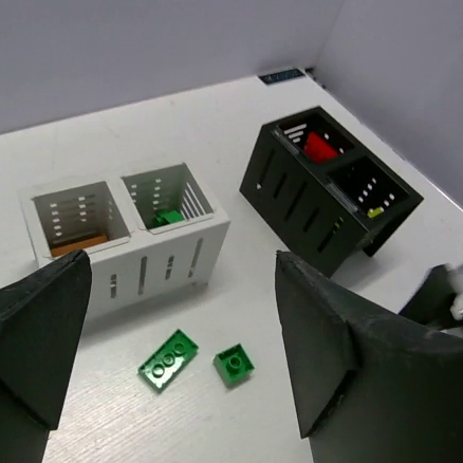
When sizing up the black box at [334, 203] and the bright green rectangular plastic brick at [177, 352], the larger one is the black box.
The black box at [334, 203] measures 16 cm across.
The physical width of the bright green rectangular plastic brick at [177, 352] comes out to 3 cm.
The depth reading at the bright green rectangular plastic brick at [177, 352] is 45 cm.
